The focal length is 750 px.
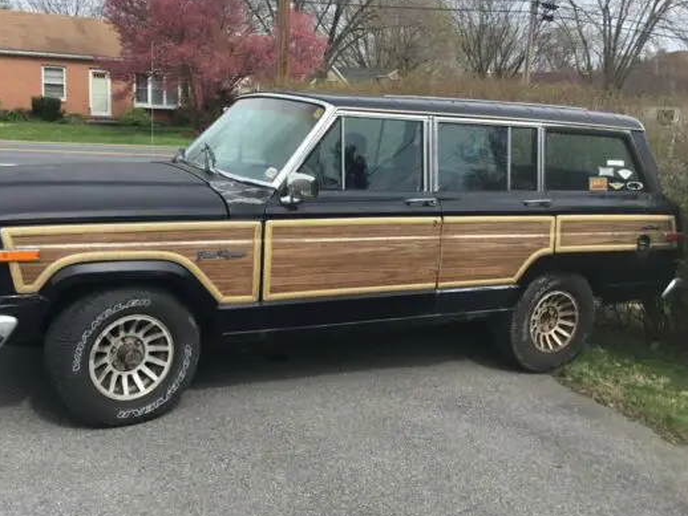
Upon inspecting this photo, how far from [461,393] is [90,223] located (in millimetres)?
2665

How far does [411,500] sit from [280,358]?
200 cm

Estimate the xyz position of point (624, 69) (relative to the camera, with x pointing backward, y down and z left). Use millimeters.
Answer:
(-46467, -11611, -17264)

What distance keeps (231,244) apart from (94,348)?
3.04 feet

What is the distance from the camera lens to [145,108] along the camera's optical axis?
35.2m

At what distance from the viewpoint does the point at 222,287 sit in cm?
423

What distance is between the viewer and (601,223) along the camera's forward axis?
551 centimetres

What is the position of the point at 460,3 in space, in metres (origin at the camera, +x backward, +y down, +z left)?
(-46.16, -15.74, -7.16)

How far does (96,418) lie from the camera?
4015 millimetres

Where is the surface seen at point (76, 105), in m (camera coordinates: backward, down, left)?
(-34.21, -7.11, 12.45)

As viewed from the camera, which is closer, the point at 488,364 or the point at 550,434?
the point at 550,434

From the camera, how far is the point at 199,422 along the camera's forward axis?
426 cm

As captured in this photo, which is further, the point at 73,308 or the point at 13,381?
the point at 13,381

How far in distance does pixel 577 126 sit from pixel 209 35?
2535cm

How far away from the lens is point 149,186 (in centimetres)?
424

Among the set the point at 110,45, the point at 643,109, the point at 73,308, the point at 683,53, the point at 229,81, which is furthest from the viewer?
the point at 683,53

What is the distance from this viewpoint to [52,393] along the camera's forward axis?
447 centimetres

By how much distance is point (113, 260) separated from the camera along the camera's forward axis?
153 inches

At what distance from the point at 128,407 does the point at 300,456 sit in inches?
39.4

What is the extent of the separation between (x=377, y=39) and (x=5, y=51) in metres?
25.1

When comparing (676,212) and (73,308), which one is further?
(676,212)

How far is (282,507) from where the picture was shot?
3.45 m

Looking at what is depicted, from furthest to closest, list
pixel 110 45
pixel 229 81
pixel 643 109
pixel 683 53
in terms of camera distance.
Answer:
pixel 683 53 → pixel 110 45 → pixel 229 81 → pixel 643 109
